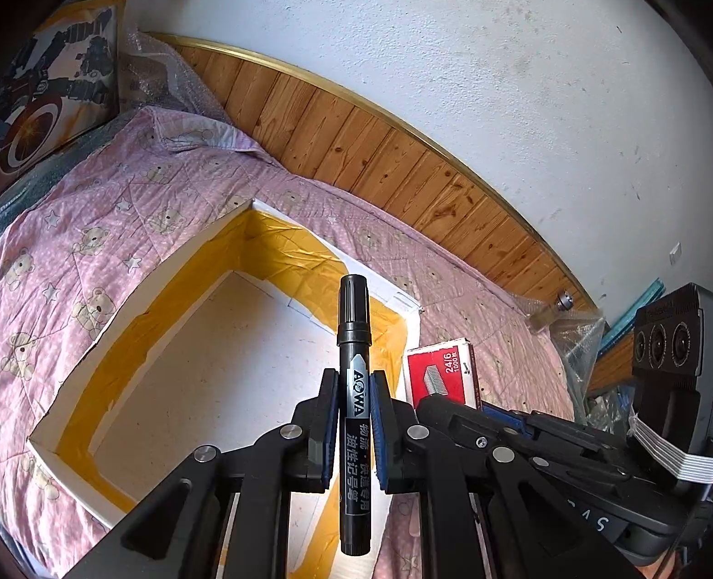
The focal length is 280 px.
Prompt: Find the depth of the black marker pen seen at 354,360. (in centimetres) Leave out the unit.
Response: 11.8

Prompt: what is distance of pixel 288,483 to the camera
(in centimetres) Leave out the unit.
Response: 6.2

Prompt: what depth is pixel 515,206 at
(in centimetres) Leave out the unit.
Response: 62.6

